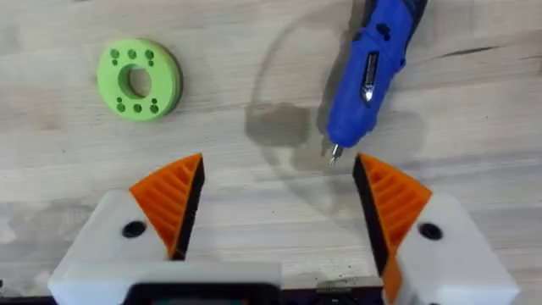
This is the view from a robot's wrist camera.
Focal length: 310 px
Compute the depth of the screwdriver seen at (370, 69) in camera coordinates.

The screwdriver seen at (370, 69) is at a depth of 0.285 m.

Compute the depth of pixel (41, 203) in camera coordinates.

Pixel (41, 203) is at a depth of 0.412 m.

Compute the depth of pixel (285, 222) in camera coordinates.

Pixel (285, 222) is at a depth of 0.383 m.

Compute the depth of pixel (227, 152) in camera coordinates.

Pixel (227, 152) is at a depth of 0.367 m.

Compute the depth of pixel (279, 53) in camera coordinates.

Pixel (279, 53) is at a depth of 0.331 m.

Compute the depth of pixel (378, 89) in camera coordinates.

Pixel (378, 89) is at a depth of 0.292 m.

